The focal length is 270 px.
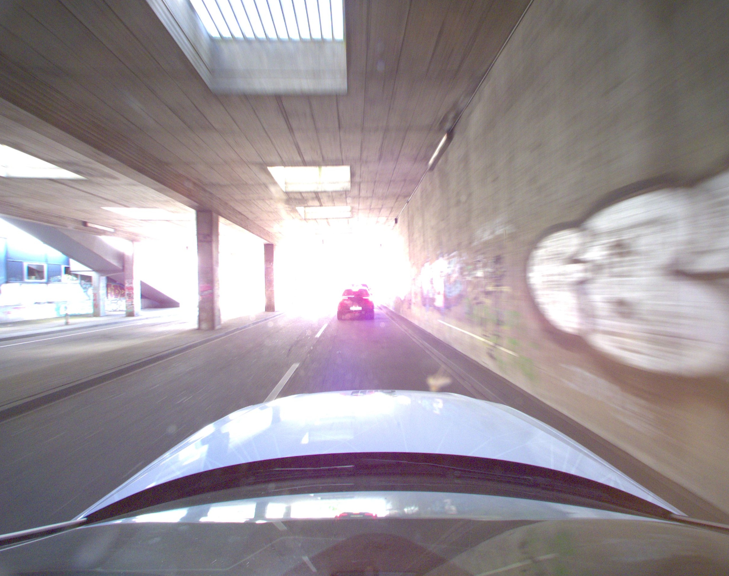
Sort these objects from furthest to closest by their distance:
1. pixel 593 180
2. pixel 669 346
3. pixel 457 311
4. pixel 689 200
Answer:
pixel 457 311
pixel 593 180
pixel 669 346
pixel 689 200

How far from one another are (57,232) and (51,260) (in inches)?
157

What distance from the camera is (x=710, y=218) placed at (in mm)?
1715

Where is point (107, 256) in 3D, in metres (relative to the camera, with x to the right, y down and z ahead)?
(-14.51, -1.61, 15.08)

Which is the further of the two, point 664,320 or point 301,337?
point 301,337

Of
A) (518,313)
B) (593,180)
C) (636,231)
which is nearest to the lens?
(636,231)

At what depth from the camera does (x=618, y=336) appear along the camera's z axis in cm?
235

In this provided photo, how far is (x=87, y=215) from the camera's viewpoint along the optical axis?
1199 centimetres

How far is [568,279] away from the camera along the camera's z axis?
2.87 meters

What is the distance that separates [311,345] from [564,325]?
5732 millimetres

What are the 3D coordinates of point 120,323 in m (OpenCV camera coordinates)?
(-12.69, 1.85, 13.88)

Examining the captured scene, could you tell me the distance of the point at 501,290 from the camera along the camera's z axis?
420cm

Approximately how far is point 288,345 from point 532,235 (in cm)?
613

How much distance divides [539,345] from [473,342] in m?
1.95

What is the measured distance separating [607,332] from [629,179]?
1.30 metres

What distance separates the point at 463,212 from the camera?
18.3 feet

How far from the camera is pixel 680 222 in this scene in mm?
1880

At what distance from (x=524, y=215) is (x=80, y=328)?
1705 centimetres

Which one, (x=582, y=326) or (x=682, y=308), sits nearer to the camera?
(x=682, y=308)

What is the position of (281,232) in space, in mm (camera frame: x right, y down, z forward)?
(-5127, -3129, 15973)

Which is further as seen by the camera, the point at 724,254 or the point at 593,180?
the point at 593,180

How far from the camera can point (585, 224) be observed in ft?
8.69

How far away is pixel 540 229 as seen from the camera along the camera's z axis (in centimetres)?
331
